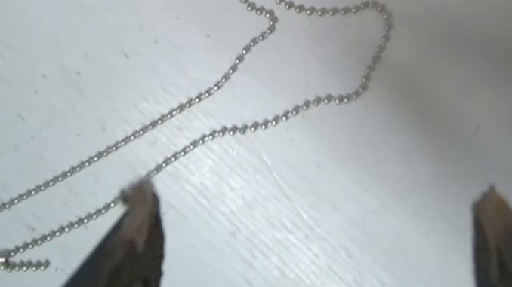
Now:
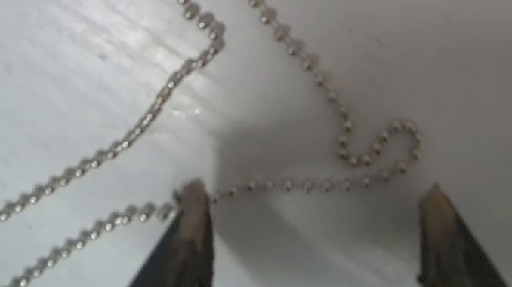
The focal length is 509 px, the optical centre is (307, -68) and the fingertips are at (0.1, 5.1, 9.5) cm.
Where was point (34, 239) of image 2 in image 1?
[155, 150]
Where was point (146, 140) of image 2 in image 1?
[229, 85]
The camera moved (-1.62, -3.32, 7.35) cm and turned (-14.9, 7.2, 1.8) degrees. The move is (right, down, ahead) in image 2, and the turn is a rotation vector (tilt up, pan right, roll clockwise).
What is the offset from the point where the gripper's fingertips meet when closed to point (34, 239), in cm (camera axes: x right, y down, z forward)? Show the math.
Same point in image 1: (155, 150)
Lens distortion: small
With the camera's turn undone = (155, 150) rotated by (14.9, -7.2, -1.8) degrees = (101, 17)
Disparity in y = 17 − 239 = -222 px
Pixels from centre = 17 − (-68) = 85 px
Depth = (focal length × move down − pixels from centre × move ahead) ÷ disparity = (509 × (-3.32) − 85 × 7.35) ÷ (-222) = (-1689.88 − 624.75) ÷ (-222) = -2314.63 ÷ (-222) = 10.4 cm
Right of the camera ≈ -5.6 cm
Down from the camera ≈ 5.8 cm
Offset = (right, down, depth) − fingertips = (-5.6, 5.8, 10.4) − (0.1, 5.1, 9.5) = (-5.7, 0.7, 0.9) cm
If I closed now, would that point be between the fingertips? no
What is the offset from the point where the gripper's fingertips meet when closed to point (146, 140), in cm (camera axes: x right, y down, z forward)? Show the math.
Same point in image 1: (229, 85)
Lens distortion: small
With the camera's turn undone = (229, 85) rotated by (14.9, -7.2, -1.8) degrees = (169, -46)
Disparity in y = -46 − 140 = -186 px
Pixels from centre = -46 − (-68) = 22 px
Depth = (focal length × move down − pixels from centre × move ahead) ÷ disparity = (509 × (-3.32) − 22 × 7.35) ÷ (-186) = (-1689.88 − 161.7) ÷ (-186) = -1851.58 ÷ (-186) = 10.0 cm
Right of the camera ≈ -3.2 cm
Down from the camera ≈ 3.8 cm
Offset = (right, down, depth) − fingertips = (-3.2, 3.8, 10.0) − (0.1, 5.1, 9.5) = (-3.3, -1.3, 0.5) cm
If I closed now, would that point be between the fingertips? maybe
